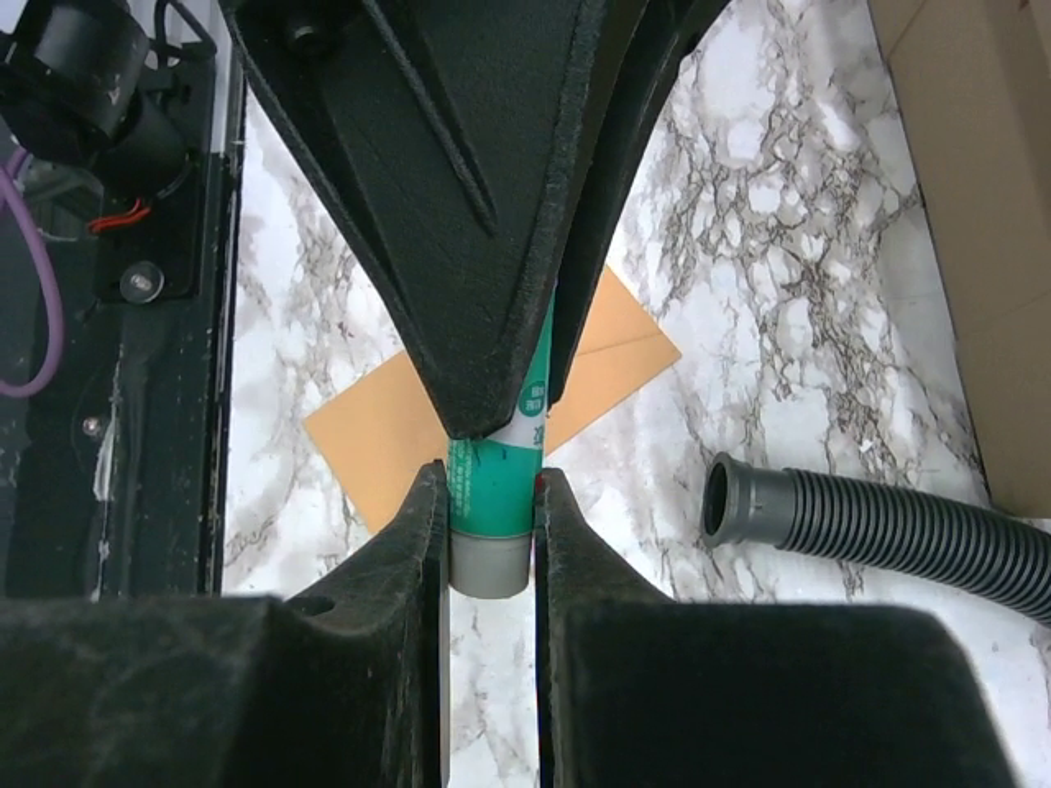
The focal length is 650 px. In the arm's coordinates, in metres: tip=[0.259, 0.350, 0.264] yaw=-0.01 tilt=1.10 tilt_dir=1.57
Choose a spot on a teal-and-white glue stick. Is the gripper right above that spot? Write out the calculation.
Teal-and-white glue stick: pixel (495, 468)
Spot straight below the gripper: (505, 482)
Gap right in the image ≈ 0.001 m
Gap up in the image ≈ 0.000 m
Image right, in the arm's axes = (cos(yaw), sin(yaw)) = (cos(-0.01), sin(-0.01)) = (1.000, -0.010)
Image up, in the arm's axes = (-sin(yaw), cos(yaw)) = (0.010, 1.000)
Move = gap right × image right + gap up × image up = 0.001 × (1.000, -0.010) + 0.000 × (0.010, 1.000) = (0.001, 0.000) m
New position = tip + move = (0.259, 0.350) + (0.001, 0.000) = (0.260, 0.350) m
Length of the move = √(0.001² + 0.000²) = 0.001 m
Lined up (within 0.02 m)? 0.001 < 0.02, so yes
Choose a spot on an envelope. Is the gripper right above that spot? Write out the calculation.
Envelope: pixel (378, 430)
Spot straight below the gripper: (505, 482)
Gap right in the image ≈ -0.100 m
Gap up in the image ≈ 0.061 m
Image right, in the arm's axes = (cos(yaw), sin(yaw)) = (cos(-0.01), sin(-0.01)) = (1.000, -0.010)
Image up, in the arm's axes = (-sin(yaw), cos(yaw)) = (0.010, 1.000)
Move = gap right × image right + gap up × image up = -0.100 × (1.000, -0.010) + 0.061 × (0.010, 1.000) = (-0.099, 0.062) m
New position = tip + move = (0.259, 0.350) + (-0.099, 0.062) = (0.160, 0.412) m
Length of the move = √((-0.099)² + 0.062²) = 0.117 m
Lined up (within 0.02 m)? 0.117 ≥ 0.02, so no
